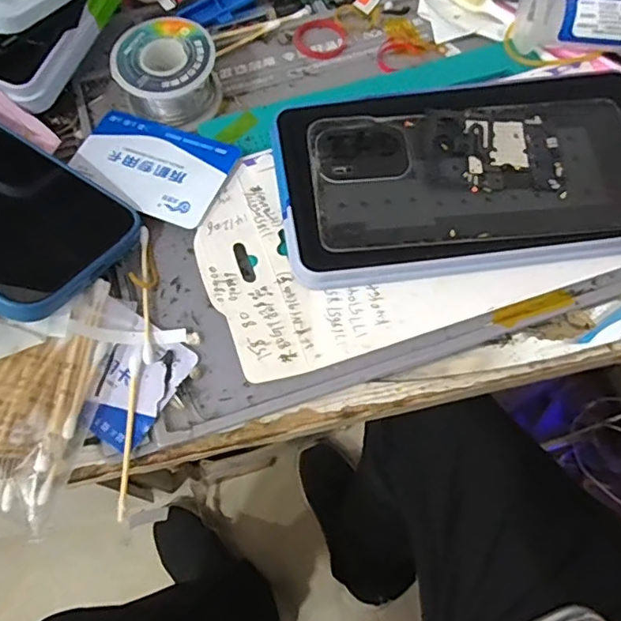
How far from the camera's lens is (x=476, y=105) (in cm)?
28.5

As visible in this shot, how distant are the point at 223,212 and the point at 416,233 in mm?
95

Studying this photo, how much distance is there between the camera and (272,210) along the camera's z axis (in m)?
0.269

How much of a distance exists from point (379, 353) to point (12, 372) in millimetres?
158

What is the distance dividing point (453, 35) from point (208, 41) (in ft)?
0.483

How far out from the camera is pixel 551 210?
267mm

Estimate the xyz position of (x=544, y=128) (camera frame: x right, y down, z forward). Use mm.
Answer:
(118, -92, 281)

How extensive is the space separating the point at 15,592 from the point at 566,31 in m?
1.048

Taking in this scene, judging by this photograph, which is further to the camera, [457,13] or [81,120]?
[457,13]

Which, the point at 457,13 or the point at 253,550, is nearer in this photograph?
the point at 457,13

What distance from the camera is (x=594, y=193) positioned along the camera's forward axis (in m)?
0.271

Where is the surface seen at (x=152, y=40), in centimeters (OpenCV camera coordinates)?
(-8.4, -14.3, 27.9)

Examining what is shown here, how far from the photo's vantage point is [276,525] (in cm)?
92.0

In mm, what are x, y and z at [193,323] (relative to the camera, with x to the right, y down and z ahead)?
(-56, 6, 252)

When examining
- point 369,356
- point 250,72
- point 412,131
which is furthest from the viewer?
point 250,72

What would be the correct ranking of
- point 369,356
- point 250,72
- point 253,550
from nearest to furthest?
point 369,356 → point 250,72 → point 253,550

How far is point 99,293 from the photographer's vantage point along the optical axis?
246 millimetres

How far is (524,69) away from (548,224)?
0.107 metres

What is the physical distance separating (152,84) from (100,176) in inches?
2.14

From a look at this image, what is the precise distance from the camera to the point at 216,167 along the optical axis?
0.274m

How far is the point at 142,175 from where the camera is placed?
0.902 ft

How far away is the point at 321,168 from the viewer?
269 mm

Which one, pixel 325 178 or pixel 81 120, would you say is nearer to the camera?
pixel 325 178
